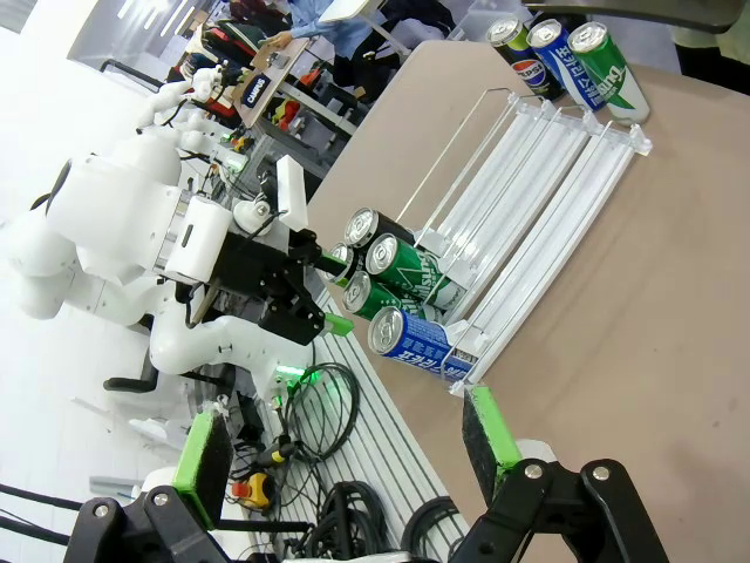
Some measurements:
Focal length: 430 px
**Question:** In a photo editor, should I drag the green can at <407, 269> left or right to bring it horizontally closer to the blue can at <547, 35>?
**Answer:** right

**Question:** To drag the blue can at <547, 35> away from the centre of the photo, which way should it be pulled, right or left?
**Answer:** right

